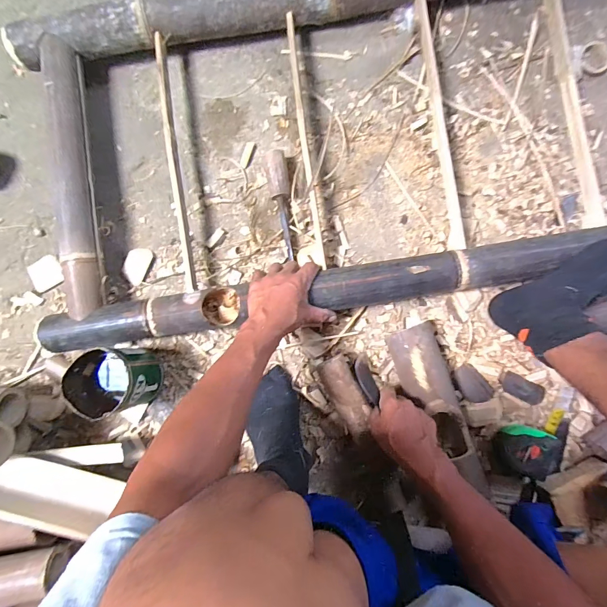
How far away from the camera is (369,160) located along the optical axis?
0.627 metres

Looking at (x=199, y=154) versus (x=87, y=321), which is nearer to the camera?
(x=87, y=321)

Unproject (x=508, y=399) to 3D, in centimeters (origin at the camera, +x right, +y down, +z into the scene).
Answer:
(35.2, 16.4, 58.7)

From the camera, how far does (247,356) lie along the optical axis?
423 mm

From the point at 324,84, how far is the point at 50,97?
18.03 inches

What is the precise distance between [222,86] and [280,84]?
107 millimetres

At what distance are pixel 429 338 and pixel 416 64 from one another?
503mm

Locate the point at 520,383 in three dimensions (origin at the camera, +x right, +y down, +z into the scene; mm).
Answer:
(374, 138, 590)

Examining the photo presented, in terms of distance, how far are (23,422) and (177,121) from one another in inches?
23.84

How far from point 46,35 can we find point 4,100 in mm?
167

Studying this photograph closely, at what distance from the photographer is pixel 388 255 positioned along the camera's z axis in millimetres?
615

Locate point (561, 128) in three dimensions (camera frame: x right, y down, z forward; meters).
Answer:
(0.459, -0.311, 0.609)

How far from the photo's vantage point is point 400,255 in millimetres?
614

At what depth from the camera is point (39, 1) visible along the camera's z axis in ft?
2.131

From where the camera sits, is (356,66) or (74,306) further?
(356,66)

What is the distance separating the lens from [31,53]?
57.6 centimetres

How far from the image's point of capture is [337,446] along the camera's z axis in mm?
601

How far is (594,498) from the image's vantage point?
1.739 ft

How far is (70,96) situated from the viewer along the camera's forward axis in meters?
0.570

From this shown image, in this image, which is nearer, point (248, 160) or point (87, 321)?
point (87, 321)

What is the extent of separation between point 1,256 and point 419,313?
776 millimetres
